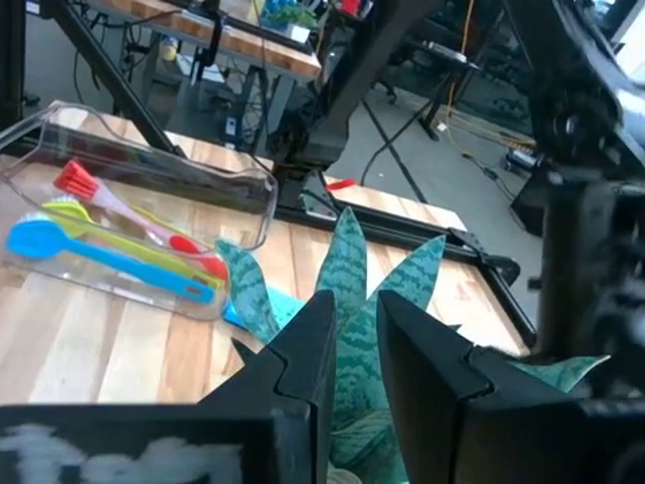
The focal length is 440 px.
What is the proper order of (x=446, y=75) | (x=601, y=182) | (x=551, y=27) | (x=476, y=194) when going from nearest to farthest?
(x=601, y=182) → (x=551, y=27) → (x=476, y=194) → (x=446, y=75)

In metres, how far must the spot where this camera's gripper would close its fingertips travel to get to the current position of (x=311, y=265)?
0.484

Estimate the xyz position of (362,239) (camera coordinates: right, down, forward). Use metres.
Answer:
(0.025, -0.001, 0.278)

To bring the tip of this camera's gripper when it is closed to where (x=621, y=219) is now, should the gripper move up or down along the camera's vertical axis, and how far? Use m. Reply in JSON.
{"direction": "up", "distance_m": 0.032}

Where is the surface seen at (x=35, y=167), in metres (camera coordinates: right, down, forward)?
(-0.333, -0.087, 0.503)

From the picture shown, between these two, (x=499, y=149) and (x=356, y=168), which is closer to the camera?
(x=356, y=168)

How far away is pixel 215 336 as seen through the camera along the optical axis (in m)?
0.438

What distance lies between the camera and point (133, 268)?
443 mm

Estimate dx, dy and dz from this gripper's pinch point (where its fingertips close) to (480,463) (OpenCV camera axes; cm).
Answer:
(0.9, 1.0, -5.5)

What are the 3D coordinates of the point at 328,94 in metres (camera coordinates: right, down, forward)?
(0.007, -0.181, 0.535)

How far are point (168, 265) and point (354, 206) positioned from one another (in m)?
0.372

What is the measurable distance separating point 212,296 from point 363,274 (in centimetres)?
23.7

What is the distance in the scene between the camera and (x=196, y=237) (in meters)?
0.548

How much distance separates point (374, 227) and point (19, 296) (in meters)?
0.486

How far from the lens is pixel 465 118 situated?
17.364ft

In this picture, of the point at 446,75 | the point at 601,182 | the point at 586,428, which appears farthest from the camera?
the point at 446,75

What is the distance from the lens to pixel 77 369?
358 millimetres

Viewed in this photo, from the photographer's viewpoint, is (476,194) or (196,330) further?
(476,194)

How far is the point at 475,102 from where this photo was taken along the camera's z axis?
5.216 meters

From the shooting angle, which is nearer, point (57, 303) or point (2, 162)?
point (57, 303)

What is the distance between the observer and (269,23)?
1628 millimetres

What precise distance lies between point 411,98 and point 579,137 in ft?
16.734

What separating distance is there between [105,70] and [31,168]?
0.142 m

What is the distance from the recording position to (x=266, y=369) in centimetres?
6.7

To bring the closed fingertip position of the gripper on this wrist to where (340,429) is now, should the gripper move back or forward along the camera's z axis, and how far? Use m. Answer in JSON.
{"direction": "forward", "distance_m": 0.124}

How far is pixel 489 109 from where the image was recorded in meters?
5.258

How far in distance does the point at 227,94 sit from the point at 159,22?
4.680 ft
